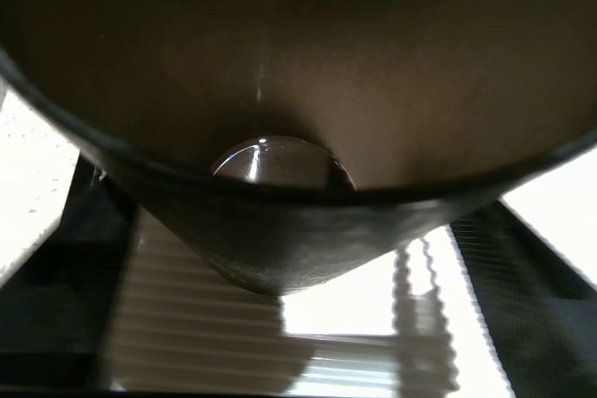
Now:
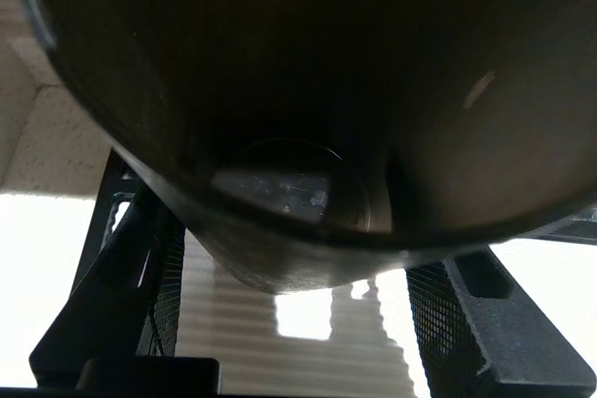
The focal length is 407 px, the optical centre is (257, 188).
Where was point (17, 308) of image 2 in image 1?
[38, 162]
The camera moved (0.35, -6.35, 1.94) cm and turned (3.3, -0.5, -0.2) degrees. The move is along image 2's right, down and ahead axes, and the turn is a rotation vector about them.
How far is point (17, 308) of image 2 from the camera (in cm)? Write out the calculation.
In image 1: (38, 162)
Lens distortion: small
With the camera's turn undone = (38, 162) rotated by (-3.3, 0.5, 0.2) degrees = (43, 185)
Parallax in y = 185 − 308 = -123 px
Pixels from centre = 185 − 188 = -3 px
Depth = (focal length × move down − pixels from centre × move ahead) ÷ parallax = (407 × (-6.35) − (-3) × 1.94) ÷ (-123) = (-2584.45 − (-5.82)) ÷ (-123) = -2578.63 ÷ (-123) = 21.0 cm
